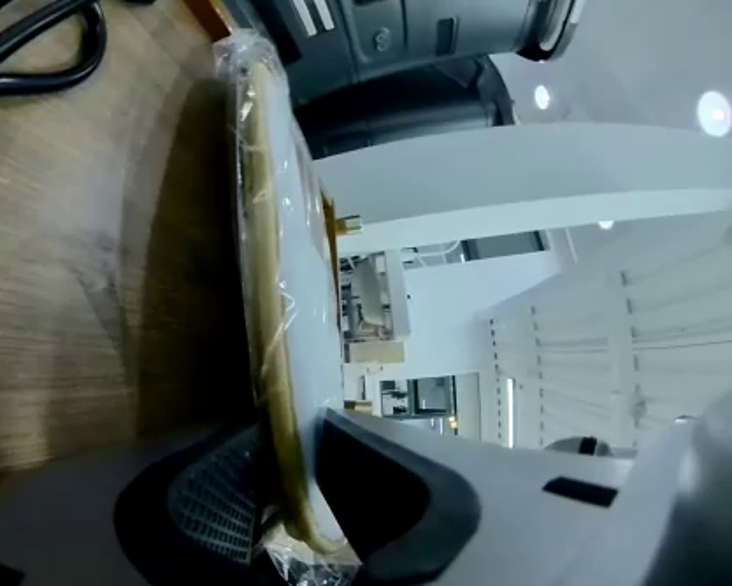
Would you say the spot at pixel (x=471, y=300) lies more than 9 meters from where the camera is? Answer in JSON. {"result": false}
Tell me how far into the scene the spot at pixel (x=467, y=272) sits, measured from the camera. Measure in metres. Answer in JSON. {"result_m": 4.87}
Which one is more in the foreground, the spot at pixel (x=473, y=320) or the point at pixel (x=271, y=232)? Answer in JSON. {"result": "point at pixel (x=271, y=232)"}
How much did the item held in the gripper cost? Can't tell from the photo.
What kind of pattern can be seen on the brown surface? It has a streaky wood-grain pattern.
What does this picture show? A sideways view from a gripper whose dark jaws hold a flat, plastic-wrapped item beside a wooden surface, with a bright white room behind.
